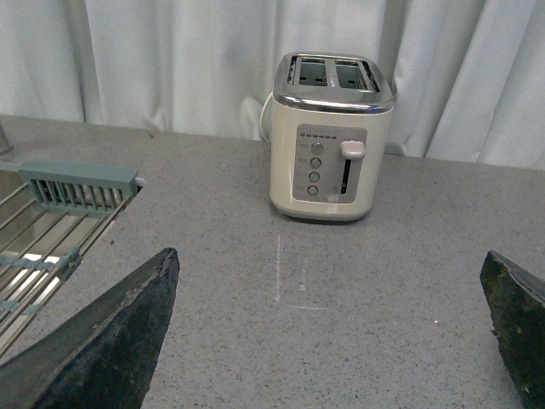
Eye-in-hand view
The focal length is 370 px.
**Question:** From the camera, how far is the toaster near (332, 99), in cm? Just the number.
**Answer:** 42.4

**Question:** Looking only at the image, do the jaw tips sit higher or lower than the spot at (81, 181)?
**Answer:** lower

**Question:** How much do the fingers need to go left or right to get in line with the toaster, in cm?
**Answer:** right 3.7

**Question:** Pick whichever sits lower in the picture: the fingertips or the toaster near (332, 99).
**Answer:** the fingertips

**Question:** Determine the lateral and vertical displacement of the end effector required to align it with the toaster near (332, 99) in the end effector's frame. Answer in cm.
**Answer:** right 3.7; down 5.0

